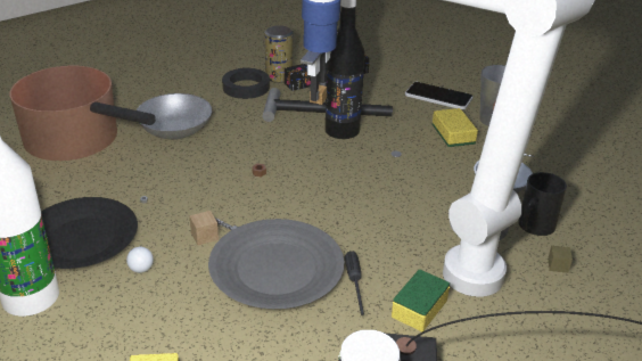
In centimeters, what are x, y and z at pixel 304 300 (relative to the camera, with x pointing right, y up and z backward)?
(-2.6, -18.5, -115.3)

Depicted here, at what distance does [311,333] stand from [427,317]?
176mm

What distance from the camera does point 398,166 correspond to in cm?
149.6

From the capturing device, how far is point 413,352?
3.402 ft

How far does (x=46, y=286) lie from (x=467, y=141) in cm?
88.2

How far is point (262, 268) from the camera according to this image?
1.230 m

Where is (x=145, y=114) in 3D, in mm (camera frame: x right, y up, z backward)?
(-324, 121, -1359)

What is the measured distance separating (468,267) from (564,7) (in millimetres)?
457

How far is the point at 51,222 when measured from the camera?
1.305 metres

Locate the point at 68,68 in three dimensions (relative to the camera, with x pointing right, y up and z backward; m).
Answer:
(-0.541, 0.239, -1.578)

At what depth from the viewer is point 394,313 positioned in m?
1.142

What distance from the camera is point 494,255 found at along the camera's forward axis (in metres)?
1.184

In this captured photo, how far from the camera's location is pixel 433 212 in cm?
137.5

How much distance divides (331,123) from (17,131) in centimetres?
67.1

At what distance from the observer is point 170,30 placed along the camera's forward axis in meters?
2.021

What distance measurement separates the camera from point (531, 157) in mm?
1536

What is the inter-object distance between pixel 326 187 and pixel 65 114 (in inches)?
20.63
